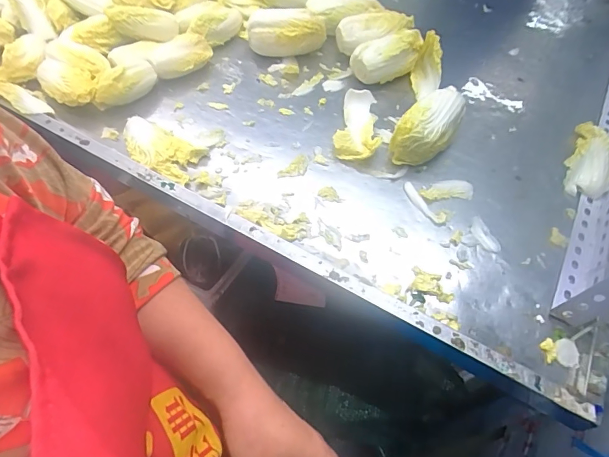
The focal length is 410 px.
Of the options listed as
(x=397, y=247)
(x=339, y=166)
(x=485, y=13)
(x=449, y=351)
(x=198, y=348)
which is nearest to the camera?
(x=198, y=348)

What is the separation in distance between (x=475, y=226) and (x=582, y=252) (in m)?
0.134

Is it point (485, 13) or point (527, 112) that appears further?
point (485, 13)

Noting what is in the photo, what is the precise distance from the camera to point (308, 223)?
536 mm

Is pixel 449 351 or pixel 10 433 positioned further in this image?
pixel 449 351

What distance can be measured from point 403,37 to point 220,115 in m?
0.336

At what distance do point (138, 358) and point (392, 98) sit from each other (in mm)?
635

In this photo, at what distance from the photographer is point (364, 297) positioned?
46.0 centimetres

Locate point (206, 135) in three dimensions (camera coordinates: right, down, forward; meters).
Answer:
(-0.146, -0.139, 0.612)

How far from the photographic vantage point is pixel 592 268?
0.505 meters

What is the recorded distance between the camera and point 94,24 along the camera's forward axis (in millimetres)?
677

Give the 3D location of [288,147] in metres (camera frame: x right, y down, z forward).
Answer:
(-0.025, -0.123, 0.620)

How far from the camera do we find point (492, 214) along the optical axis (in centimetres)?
56.3

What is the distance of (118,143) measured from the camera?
1.942 feet

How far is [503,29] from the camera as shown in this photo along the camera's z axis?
0.857 metres

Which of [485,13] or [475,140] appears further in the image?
[485,13]

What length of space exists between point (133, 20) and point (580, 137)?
0.741 metres

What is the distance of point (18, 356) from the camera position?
157 mm

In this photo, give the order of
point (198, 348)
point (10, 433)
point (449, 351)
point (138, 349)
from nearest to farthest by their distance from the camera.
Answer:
1. point (10, 433)
2. point (138, 349)
3. point (198, 348)
4. point (449, 351)

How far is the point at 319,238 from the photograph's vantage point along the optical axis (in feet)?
1.732

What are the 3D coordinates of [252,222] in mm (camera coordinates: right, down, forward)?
(-65, -8, 510)

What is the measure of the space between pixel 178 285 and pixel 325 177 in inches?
12.71

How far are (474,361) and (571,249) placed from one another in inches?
8.75
